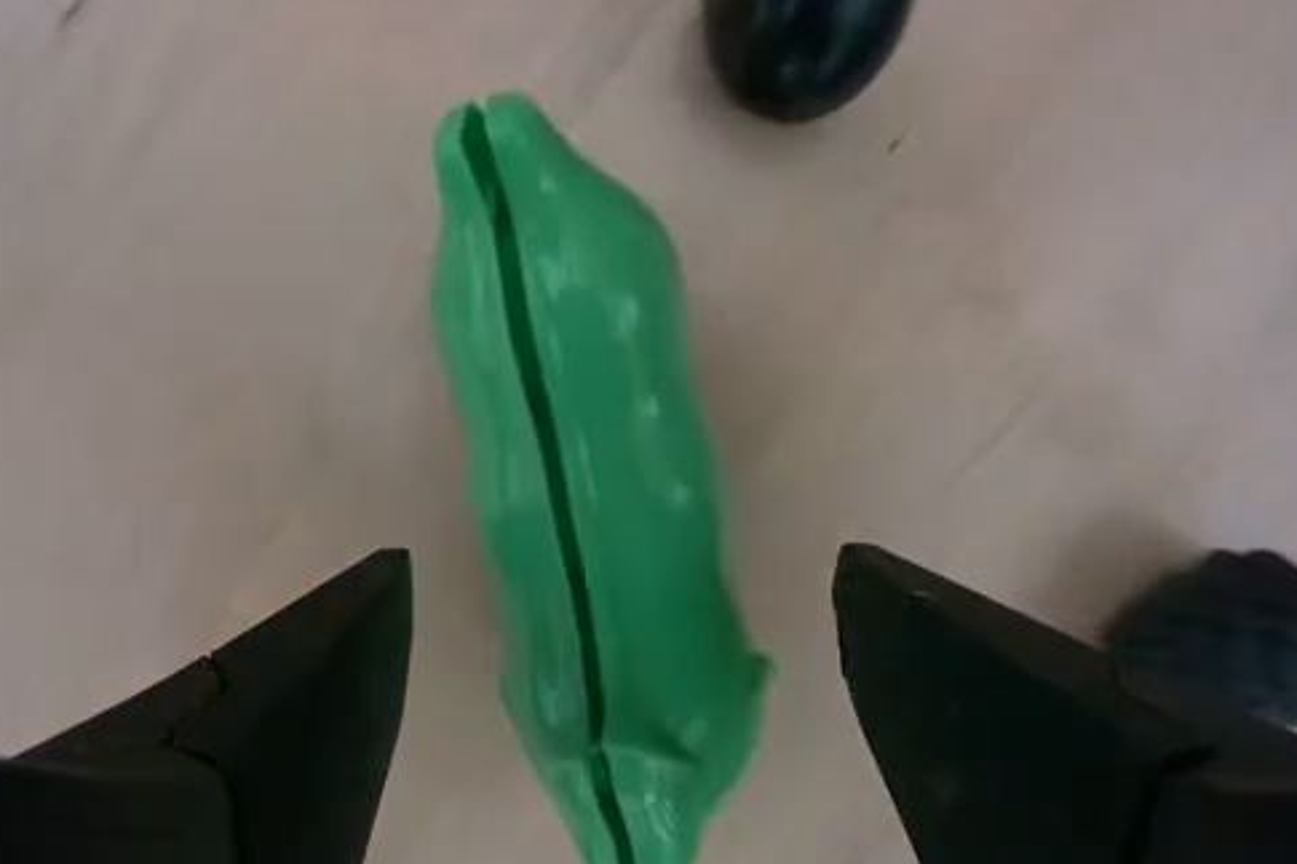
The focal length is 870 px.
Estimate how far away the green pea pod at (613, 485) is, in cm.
9.6
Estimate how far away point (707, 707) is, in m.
0.10
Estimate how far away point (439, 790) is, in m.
0.12
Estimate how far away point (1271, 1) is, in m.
0.12
